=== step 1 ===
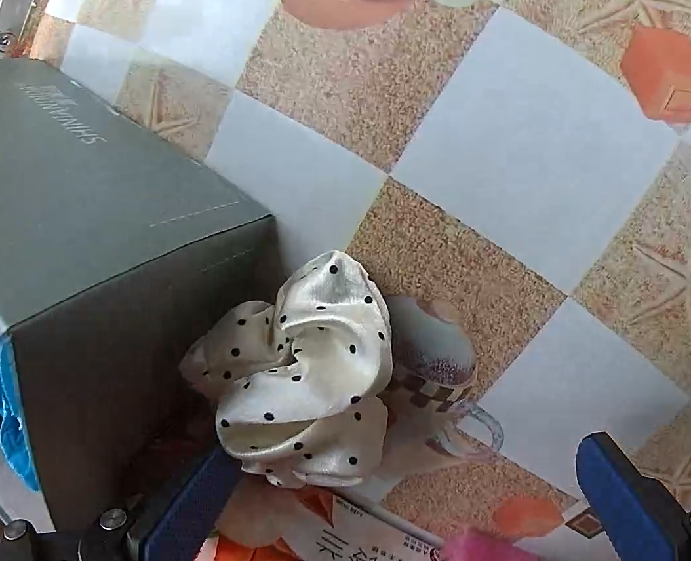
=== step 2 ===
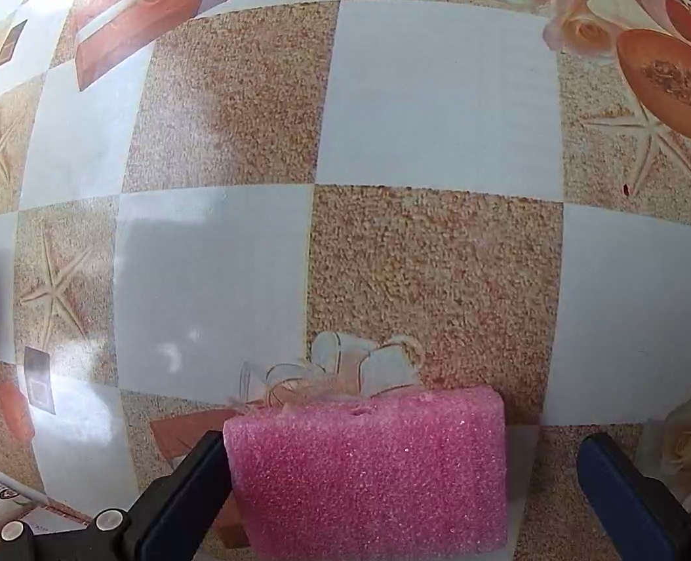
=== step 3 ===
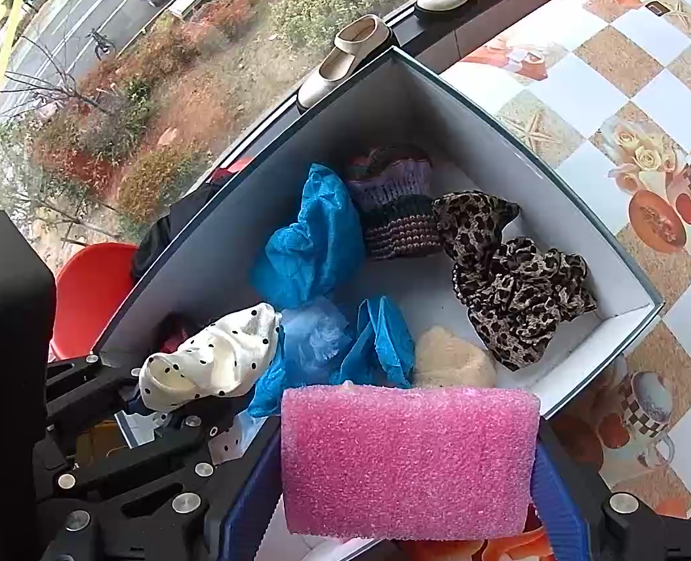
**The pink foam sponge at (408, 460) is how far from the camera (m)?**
Approx. 0.095 meters

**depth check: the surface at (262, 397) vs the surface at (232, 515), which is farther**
The surface at (262, 397)

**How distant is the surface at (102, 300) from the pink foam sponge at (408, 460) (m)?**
Approx. 0.616 meters

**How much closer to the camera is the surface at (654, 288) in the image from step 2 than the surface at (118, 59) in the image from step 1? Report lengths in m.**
0.055 meters

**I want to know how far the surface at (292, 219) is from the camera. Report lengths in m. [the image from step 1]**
Approx. 0.137 meters

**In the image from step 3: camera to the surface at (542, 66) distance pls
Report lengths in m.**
Approx. 0.280 meters

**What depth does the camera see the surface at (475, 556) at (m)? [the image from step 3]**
Approx. 0.175 meters

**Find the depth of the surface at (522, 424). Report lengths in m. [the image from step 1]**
Approx. 0.128 meters

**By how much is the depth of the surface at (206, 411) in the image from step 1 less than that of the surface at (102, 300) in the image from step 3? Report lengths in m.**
0.388 meters

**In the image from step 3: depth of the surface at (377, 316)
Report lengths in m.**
Approx. 0.242 meters

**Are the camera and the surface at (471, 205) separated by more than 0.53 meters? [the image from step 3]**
No

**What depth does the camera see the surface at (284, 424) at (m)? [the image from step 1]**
Approx. 0.108 meters

